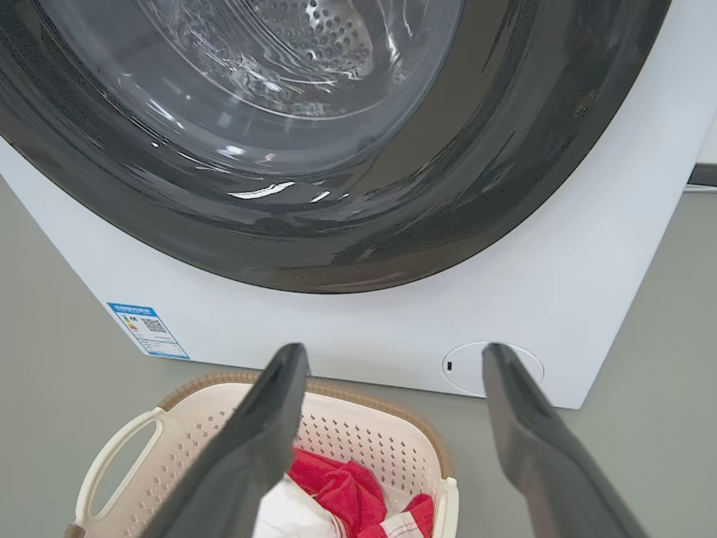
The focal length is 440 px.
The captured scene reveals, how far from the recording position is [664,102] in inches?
11.10

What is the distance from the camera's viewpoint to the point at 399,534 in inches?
13.87

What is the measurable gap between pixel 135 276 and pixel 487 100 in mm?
446

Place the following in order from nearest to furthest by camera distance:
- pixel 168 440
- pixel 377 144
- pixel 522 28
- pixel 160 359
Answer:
pixel 522 28
pixel 377 144
pixel 168 440
pixel 160 359

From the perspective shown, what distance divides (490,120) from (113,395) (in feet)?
2.120

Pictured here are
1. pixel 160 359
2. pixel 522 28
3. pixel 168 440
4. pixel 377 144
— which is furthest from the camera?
pixel 160 359

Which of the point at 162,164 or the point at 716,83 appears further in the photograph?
the point at 162,164

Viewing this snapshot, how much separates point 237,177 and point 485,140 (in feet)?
0.671

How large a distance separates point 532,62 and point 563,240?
6.53 inches

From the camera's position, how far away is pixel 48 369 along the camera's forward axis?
717 mm

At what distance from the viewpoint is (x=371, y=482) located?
44.4 centimetres

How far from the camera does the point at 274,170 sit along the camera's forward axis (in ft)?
1.235

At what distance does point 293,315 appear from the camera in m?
0.517

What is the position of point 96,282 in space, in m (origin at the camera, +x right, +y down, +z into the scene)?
(-0.328, 0.018, 0.571)

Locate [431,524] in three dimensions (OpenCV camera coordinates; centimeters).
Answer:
(6.5, 22.9, 36.7)

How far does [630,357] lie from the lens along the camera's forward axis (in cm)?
59.5

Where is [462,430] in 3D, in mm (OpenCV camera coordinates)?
(133, 206, 536)

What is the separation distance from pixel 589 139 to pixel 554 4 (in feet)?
0.269

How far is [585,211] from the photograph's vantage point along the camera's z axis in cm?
35.1

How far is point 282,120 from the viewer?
1.212 feet

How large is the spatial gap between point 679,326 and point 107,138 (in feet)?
2.497

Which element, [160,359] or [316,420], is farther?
[160,359]

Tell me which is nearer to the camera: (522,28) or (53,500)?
(522,28)
